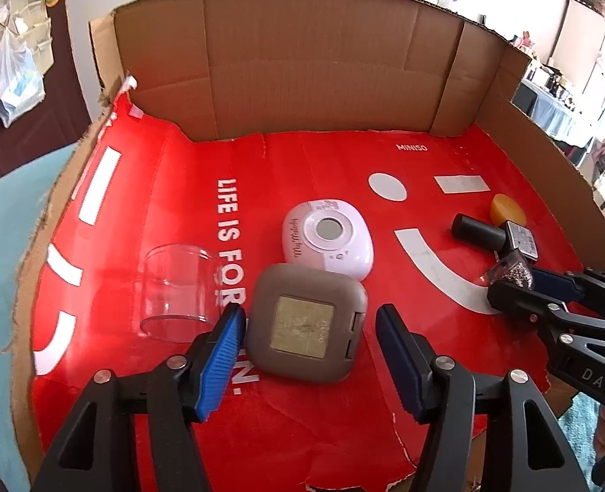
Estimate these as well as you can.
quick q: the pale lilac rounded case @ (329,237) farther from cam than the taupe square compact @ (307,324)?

yes

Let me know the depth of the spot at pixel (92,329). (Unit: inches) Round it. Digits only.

4

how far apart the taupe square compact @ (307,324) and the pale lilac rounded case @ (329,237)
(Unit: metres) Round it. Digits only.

0.05

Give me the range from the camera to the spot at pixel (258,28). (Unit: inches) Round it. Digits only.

6

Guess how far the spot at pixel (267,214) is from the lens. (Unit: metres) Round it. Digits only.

0.17

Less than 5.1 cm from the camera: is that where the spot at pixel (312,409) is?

no

